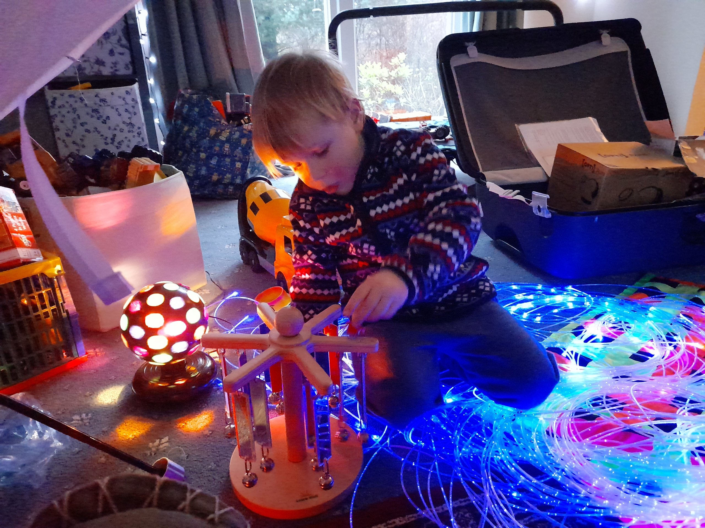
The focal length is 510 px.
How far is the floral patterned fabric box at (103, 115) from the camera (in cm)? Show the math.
Edge pixels: (52, 124), (142, 112)
Physical span: about 34.8 cm
Span in the image = sqrt((142 - 52)^2 + (124 - 112)^2) = 91 px
Depth = focal length * physical span / span in the image = 510 * 34.8 / 91 = 195.0 cm
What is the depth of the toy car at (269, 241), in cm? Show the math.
Edge pixels: (252, 177), (287, 291)
Physical span: about 30.0 cm
Span in the image = sqrt((287 - 252)^2 + (291 - 177)^2) = 119 px
Depth = focal length * physical span / span in the image = 510 * 30.0 / 119 = 128.6 cm
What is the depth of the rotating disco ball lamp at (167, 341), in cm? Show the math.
Edge pixels: (166, 281), (166, 401)
Physical span: about 20.1 cm
Span in the image = 401 - 281 = 120 px
Depth = focal length * physical span / span in the image = 510 * 20.1 / 120 = 85.4 cm
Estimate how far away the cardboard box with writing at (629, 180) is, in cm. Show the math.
Edge pixels: (549, 178), (692, 174)
Physical span: about 32.4 cm
Span in the image = sqrt((692 - 549)^2 + (178 - 174)^2) = 143 px
Depth = focal length * physical span / span in the image = 510 * 32.4 / 143 = 115.6 cm
